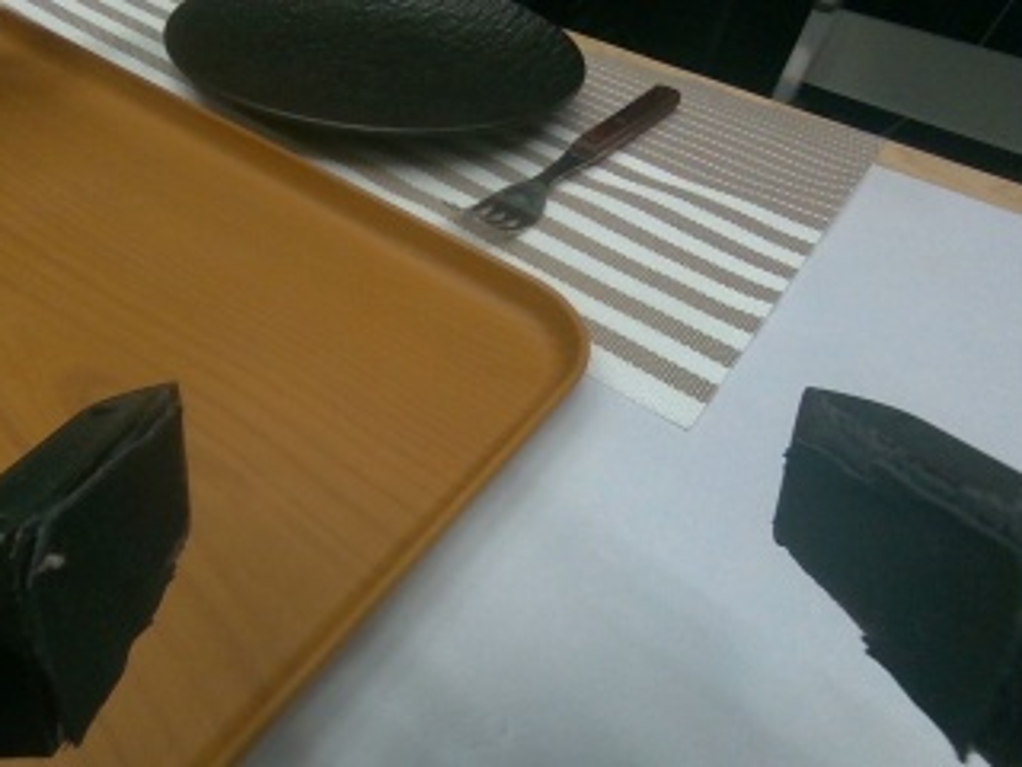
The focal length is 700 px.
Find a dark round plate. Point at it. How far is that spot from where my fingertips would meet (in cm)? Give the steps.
Where the fingertips would meet: pixel (465, 423), depth ~ 11.2 cm
Dark round plate: pixel (359, 65), depth ~ 35.7 cm
Forward = object depth - fingertip depth = 35.7 - 11.2 = 24.5 cm
Right of the fingertips ~ -3.5 cm
Down from the fingertips ~ -17.0 cm
Straight-line distance = sqrt(forward**2 + right**2 + down**2) = sqrt(24.5**2 + (-3.5)**2 + (-17.0)**2) = 30.0 cm
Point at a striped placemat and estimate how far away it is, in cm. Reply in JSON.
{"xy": [678, 231], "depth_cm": 28.9}
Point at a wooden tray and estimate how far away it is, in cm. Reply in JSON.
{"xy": [30, 244], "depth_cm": 24.1}
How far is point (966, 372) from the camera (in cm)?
24.5
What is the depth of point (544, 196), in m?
0.294
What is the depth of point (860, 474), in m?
0.076
